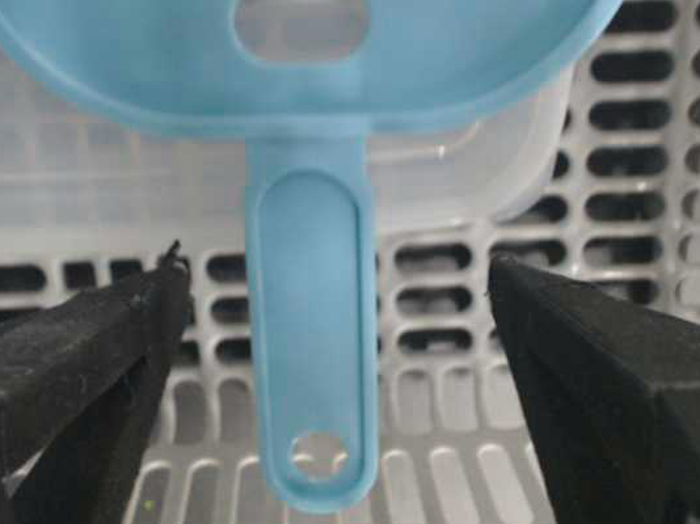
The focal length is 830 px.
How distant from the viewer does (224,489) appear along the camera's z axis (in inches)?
9.97

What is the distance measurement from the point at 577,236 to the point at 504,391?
5.5cm

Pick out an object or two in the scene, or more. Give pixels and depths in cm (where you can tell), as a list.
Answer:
- clear plastic tray (68, 184)
- handle (312, 326): 17.0 cm

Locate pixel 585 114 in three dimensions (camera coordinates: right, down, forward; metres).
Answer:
(0.068, -0.043, 0.240)

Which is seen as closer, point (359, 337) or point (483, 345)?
point (359, 337)

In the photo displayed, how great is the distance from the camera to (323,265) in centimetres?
16.6

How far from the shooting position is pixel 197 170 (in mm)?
168

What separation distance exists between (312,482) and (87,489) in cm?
6.8

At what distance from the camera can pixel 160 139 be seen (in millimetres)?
166

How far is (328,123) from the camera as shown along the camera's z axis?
0.15 m

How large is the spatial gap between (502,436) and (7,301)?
159mm

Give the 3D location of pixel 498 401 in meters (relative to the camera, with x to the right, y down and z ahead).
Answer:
(0.048, 0.045, 0.267)

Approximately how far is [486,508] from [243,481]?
0.07m

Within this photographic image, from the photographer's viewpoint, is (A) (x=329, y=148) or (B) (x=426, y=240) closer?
(A) (x=329, y=148)

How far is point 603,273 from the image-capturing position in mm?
257

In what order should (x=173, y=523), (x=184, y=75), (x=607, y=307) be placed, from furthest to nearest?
(x=173, y=523) → (x=184, y=75) → (x=607, y=307)

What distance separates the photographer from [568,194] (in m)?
0.25

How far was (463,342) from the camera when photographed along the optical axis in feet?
0.87
